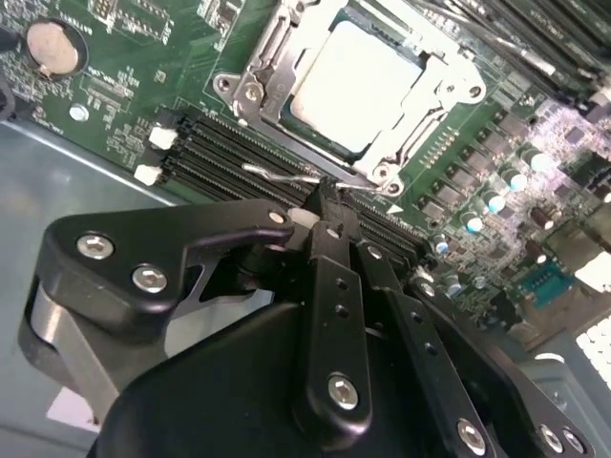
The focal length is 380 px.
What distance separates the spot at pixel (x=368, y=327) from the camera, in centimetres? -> About 9.8 centimetres from the camera.
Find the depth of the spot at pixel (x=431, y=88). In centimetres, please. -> Estimated at 15.7 centimetres.
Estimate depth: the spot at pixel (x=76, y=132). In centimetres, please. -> About 17.8 centimetres from the camera.
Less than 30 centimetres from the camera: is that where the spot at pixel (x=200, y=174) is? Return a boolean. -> true
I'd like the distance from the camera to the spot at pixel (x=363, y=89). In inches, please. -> Close to 6.2 inches.
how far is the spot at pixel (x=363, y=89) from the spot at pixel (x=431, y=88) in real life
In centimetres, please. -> The distance is about 2.8 centimetres.
